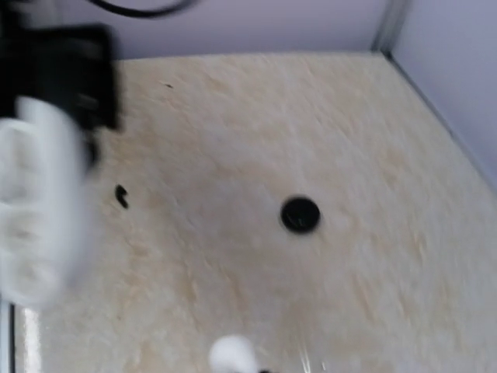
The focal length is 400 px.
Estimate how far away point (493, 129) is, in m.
0.620
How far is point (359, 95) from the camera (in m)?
0.702
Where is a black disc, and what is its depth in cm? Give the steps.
Location: (300, 214)
Endpoints: (282, 206), (317, 223)
Span in pixels = √((317 - 282)² + (223 - 206)²) = 39 px
True span ≈ 4.8 cm
Distance from the camera = focal length × true span / span in pixels = 400 × 4.8 / 39 = 49.2 cm
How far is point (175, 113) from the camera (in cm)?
59.0
